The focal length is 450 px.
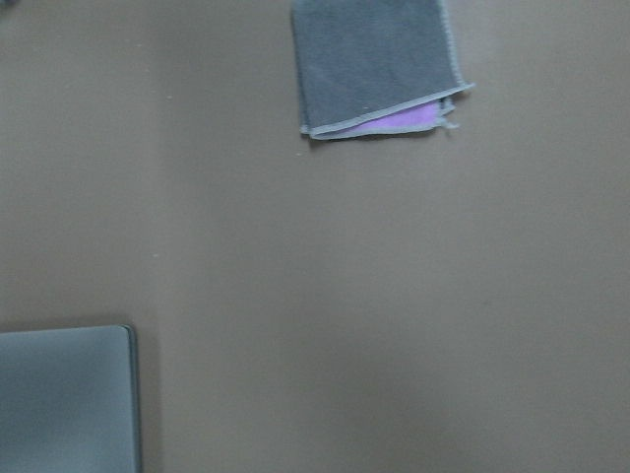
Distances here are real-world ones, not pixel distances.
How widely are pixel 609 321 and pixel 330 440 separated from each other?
0.761ft

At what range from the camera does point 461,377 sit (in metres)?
0.351

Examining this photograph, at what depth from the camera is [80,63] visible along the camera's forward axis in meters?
0.414

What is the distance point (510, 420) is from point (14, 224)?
1.482 feet

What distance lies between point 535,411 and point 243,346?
23.1 cm

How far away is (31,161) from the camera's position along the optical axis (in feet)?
1.357

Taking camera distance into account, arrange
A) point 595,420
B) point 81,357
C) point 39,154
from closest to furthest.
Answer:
point 595,420 < point 81,357 < point 39,154

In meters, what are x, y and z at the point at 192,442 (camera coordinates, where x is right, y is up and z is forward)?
(-0.102, -0.172, 0.376)

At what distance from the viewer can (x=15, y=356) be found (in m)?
0.393

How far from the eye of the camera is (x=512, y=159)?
0.358m

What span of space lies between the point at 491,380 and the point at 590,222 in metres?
0.143

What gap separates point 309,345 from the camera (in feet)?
1.209

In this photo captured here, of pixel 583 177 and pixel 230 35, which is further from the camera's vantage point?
pixel 230 35

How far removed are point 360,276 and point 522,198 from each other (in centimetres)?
14.0

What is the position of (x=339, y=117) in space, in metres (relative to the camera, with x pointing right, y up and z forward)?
(0.019, 0.095, 0.370)

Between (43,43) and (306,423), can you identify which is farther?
(43,43)

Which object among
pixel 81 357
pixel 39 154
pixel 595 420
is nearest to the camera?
pixel 595 420

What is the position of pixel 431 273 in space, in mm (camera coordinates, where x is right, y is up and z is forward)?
(91, -30, 360)

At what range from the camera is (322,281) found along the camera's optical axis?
14.60 inches

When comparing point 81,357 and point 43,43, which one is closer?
point 81,357

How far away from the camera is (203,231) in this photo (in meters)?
0.387

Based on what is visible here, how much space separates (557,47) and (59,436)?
0.517 metres

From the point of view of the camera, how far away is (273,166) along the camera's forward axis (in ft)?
1.256
